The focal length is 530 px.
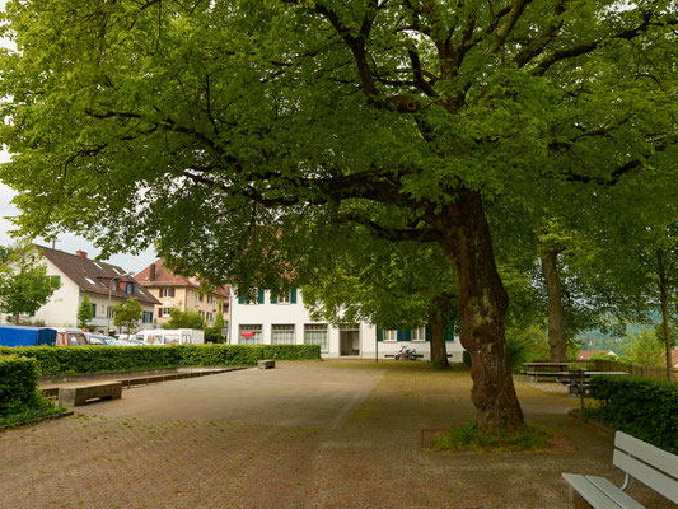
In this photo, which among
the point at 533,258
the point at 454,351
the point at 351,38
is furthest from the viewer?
the point at 454,351

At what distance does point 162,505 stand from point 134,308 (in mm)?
49529

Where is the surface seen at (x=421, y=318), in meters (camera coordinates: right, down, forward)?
(4.94, 3.83, 31.44)

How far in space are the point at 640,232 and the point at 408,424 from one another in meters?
7.31

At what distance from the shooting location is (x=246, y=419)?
1205 cm

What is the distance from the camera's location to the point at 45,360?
20012 millimetres

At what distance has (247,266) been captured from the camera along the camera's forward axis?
47.7ft

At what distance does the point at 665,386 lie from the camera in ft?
27.9

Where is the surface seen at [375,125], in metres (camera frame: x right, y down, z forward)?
(0.63, -2.20, 9.01)

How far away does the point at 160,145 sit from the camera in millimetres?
9514

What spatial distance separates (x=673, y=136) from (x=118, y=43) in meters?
9.14

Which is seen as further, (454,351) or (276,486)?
(454,351)

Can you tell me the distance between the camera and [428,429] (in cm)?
1059

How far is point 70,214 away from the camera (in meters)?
12.4

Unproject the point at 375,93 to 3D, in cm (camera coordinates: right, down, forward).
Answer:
(66, -285, 938)

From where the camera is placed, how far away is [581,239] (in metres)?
21.6

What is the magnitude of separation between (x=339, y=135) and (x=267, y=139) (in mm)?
1494

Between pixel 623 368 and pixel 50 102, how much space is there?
2279 cm

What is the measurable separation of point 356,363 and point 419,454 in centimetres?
3084

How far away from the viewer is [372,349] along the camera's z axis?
47.3 meters

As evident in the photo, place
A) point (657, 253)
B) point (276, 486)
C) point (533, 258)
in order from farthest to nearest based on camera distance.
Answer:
1. point (533, 258)
2. point (657, 253)
3. point (276, 486)

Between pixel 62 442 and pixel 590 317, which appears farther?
pixel 590 317

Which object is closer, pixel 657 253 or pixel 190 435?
pixel 190 435
